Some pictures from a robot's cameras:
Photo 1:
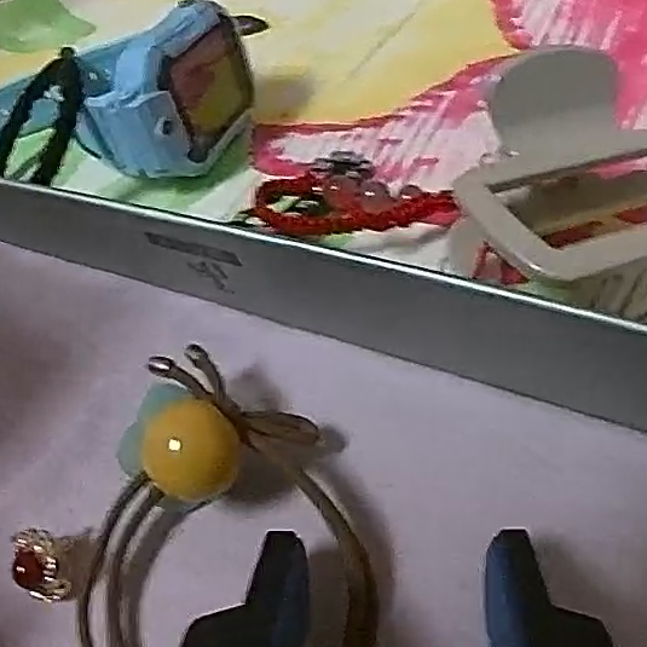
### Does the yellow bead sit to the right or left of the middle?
Left.

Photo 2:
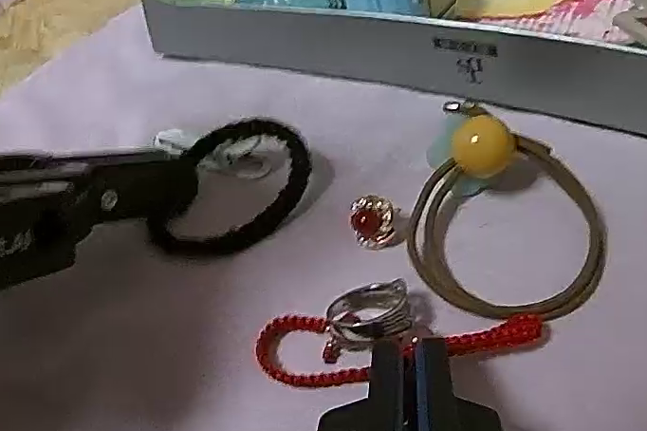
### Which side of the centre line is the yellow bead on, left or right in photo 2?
Right.

